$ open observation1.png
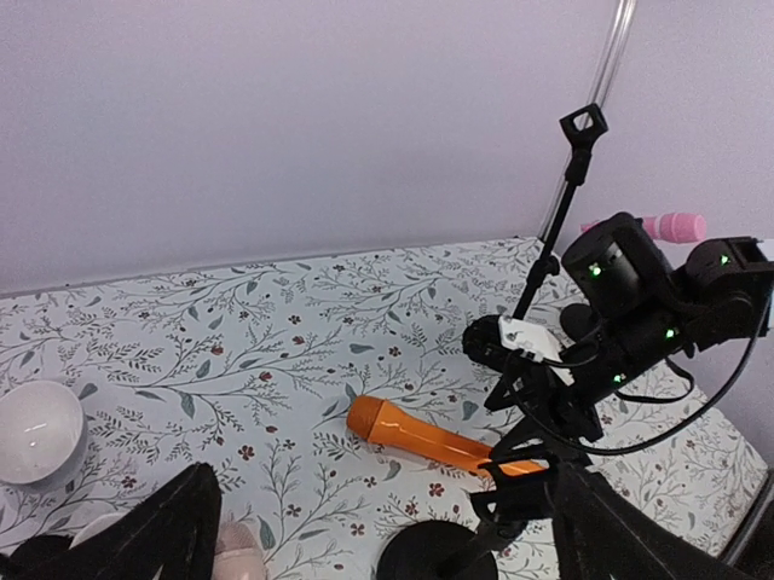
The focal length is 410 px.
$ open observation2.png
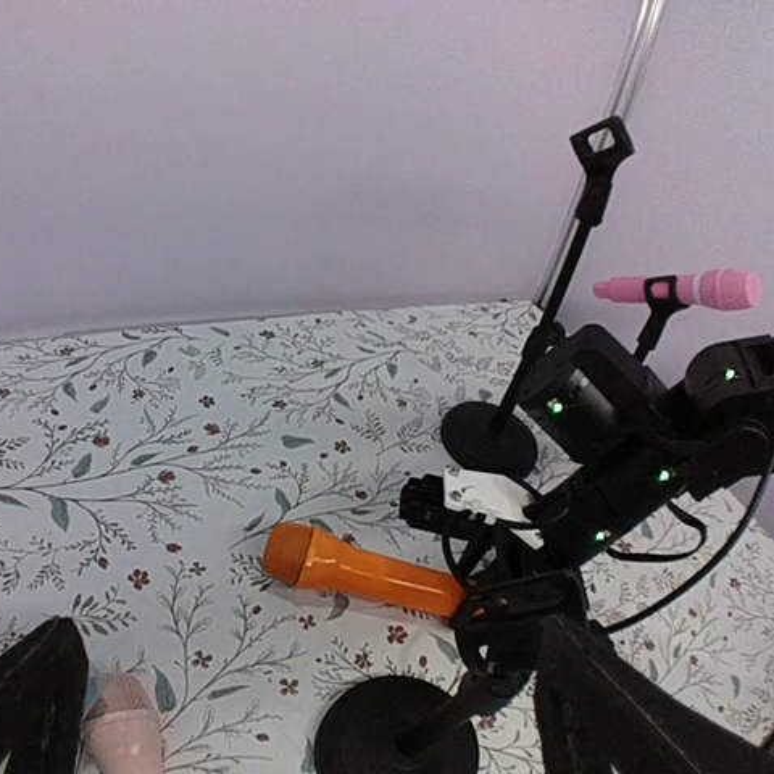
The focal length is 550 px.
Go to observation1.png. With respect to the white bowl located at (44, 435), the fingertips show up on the right side of the frame.
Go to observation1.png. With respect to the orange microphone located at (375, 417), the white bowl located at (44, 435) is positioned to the left in the frame.
